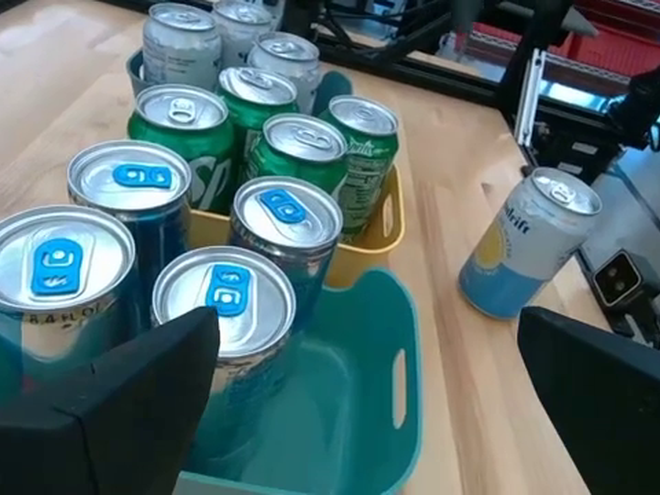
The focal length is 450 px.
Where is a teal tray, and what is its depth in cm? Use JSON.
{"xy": [332, 447], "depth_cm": 27.9}
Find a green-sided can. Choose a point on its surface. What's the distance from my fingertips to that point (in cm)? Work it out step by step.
Where the fingertips would meet: pixel (375, 329), depth ≈ 11.0 cm
Green-sided can: pixel (297, 151), depth ≈ 27.8 cm
Forward = object depth - fingertip depth = 27.8 - 11.0 = 16.8 cm
Right of the fingertips ≈ -3.3 cm
Down from the fingertips ≈ -8.1 cm
Distance = √(forward² + right² + down²) = √(16.8² + (-3.3)² + (-8.1)²) = 18.9 cm
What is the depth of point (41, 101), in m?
0.462
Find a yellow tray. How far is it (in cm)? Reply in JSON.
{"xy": [359, 256], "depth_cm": 29.9}
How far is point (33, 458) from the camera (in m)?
0.050
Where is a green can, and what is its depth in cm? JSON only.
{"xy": [179, 118], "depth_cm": 27.5}
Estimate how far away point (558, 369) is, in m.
0.091
